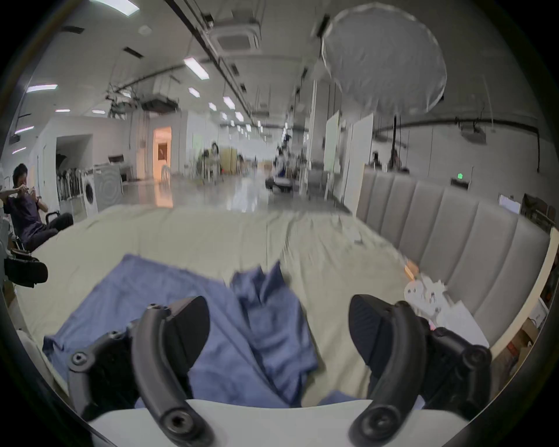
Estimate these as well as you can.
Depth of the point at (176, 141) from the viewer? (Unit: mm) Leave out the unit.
5626

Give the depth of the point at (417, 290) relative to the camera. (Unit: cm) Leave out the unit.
35.7

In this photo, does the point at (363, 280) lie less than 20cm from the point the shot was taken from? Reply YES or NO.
NO

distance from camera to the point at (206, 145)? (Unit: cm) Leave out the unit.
654.2

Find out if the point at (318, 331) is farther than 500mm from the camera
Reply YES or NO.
NO

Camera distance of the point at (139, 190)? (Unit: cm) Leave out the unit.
389.3

